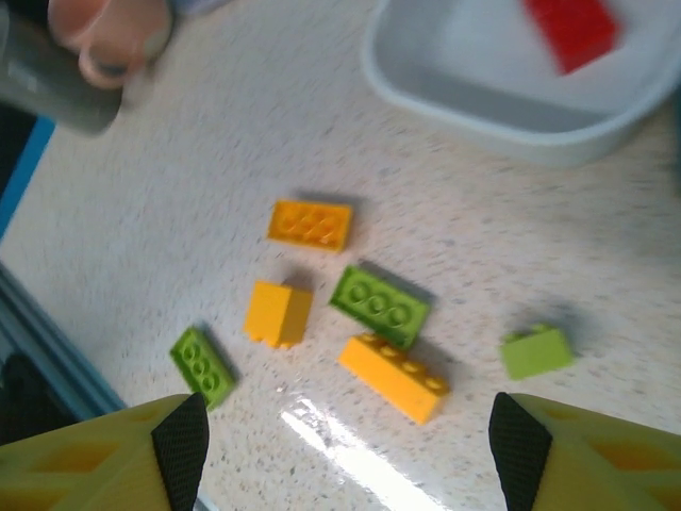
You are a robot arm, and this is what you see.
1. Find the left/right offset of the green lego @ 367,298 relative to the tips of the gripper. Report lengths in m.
0.015 m right
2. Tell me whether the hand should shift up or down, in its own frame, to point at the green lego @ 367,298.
Down
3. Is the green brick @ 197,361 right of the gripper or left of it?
Left
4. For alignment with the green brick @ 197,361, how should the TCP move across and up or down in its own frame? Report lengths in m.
0.117 m left / 0.146 m down
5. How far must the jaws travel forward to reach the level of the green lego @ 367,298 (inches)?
6.8 in
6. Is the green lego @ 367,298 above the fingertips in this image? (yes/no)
Yes
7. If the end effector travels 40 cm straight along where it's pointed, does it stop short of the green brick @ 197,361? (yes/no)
No
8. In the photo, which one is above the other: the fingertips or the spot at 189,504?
The fingertips
